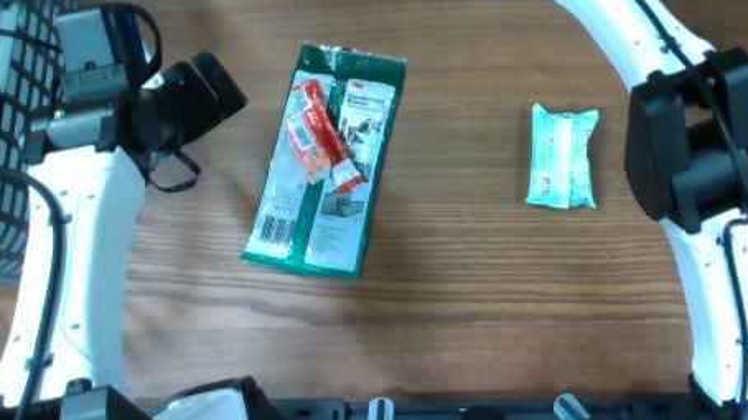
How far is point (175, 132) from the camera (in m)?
0.672
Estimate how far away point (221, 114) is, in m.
0.714
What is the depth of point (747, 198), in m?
0.602
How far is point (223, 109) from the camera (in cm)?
72.5
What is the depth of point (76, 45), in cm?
58.1
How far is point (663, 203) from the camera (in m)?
0.588
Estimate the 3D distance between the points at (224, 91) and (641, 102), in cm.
40.1
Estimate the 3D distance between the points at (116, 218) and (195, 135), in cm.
21.9
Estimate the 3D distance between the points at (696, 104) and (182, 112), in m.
0.452
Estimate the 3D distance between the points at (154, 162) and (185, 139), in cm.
3.8
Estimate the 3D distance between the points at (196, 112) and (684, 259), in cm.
46.3
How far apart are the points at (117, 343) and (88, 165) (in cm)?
12.2
